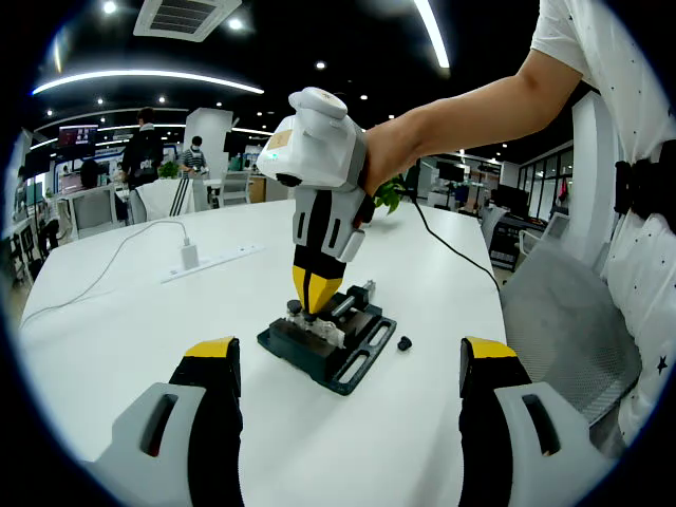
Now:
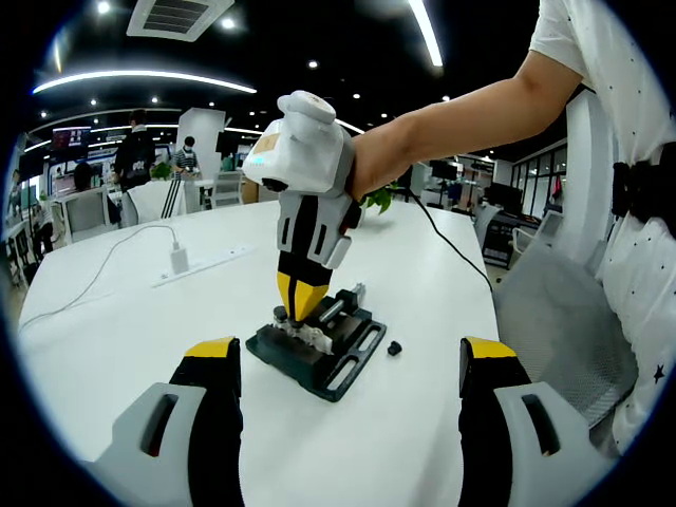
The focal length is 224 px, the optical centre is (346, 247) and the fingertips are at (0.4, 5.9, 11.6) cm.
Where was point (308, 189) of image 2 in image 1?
[322, 184]
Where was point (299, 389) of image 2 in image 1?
[310, 382]
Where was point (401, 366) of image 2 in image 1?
[409, 361]
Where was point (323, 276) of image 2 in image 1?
[337, 269]
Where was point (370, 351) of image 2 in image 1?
[380, 346]
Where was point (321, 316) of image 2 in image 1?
[333, 311]
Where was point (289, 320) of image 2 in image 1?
[303, 313]
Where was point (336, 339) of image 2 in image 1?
[348, 333]
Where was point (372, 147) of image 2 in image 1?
[384, 141]
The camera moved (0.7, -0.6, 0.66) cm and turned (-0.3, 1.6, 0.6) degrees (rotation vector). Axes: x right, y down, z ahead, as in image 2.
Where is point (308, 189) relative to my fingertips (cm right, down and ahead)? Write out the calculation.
In image 1: (322, 184)
Lens distortion: small
With the camera's turn undone = (322, 184) rotated by (0.3, -1.6, -0.6) degrees = (315, 183)
Shift in x = 315 - 308 = 7 px, too small to triangulate
Estimated depth ≈ 17.2 cm
Right of the camera ≈ -3.0 cm
Down from the camera ≈ -4.6 cm
From the fingertips = (right, down, depth) - fingertips = (-3.0, -4.6, 17.2) - (0.4, 5.9, 11.6) = (-3.4, -10.5, 5.6) cm
Would the fingertips close on that exact spot? no
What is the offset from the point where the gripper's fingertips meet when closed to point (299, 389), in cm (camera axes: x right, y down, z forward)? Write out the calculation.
In image 1: (310, 382)
Lens distortion: too large to triangulate
Estimated depth ≈ 20.0 cm
Right of the camera ≈ -5.0 cm
Down from the camera ≈ 15.1 cm
From the fingertips = (right, down, depth) - fingertips = (-5.0, 15.1, 20.0) - (0.4, 5.9, 11.6) = (-5.4, 9.2, 8.4) cm
Would the fingertips close on that exact spot? no
